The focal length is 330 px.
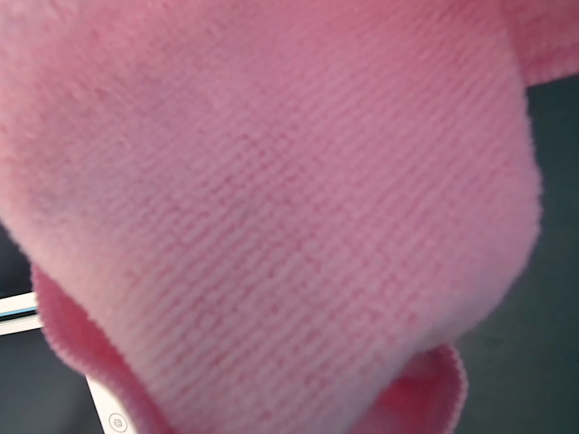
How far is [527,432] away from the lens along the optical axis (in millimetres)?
178

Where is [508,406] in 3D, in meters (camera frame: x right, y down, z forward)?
(0.100, 0.084, 0.177)

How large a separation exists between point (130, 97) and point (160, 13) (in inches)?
0.53

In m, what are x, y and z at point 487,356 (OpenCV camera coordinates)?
(0.089, 0.061, 0.174)

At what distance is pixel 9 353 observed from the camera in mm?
192

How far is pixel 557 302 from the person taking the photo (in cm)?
16.8

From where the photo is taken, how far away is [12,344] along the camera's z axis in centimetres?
19.1

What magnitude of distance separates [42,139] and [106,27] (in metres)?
0.020

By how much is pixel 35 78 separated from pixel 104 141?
0.54 inches

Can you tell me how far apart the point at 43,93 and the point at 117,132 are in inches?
0.50

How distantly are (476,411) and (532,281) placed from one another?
0.211ft

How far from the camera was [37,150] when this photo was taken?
1.86 inches

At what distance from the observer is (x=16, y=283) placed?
183 mm

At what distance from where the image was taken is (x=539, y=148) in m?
0.160

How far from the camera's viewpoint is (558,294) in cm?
16.7

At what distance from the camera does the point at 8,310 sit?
0.612 feet

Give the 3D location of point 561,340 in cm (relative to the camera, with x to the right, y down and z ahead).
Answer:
(11.6, 5.2, 17.0)
